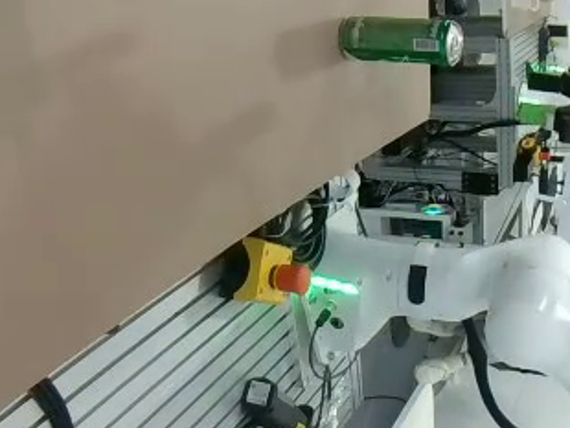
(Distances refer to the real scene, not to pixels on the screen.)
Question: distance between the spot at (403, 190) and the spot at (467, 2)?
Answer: 63.4 inches

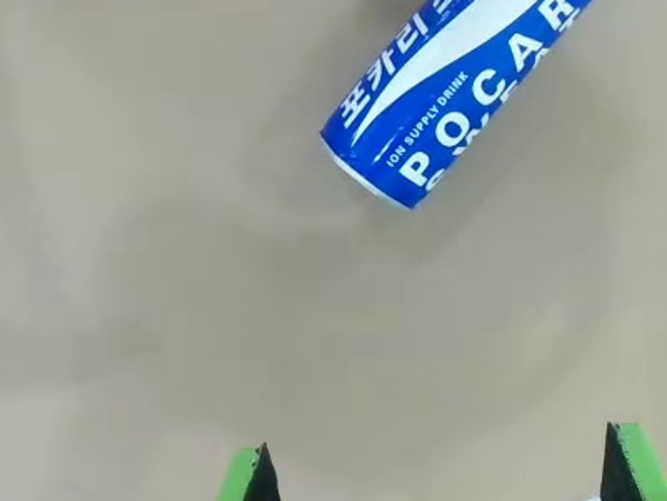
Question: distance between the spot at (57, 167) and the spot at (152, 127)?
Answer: 2.3 inches

